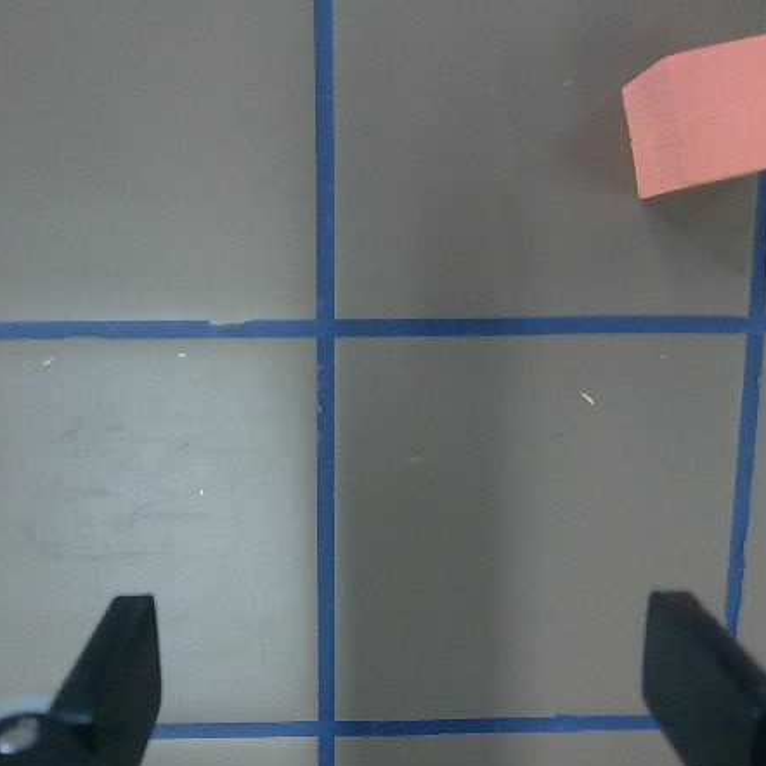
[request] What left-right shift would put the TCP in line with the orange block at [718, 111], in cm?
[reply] right 15.8 cm
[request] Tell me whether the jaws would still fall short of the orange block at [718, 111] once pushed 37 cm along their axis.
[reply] no
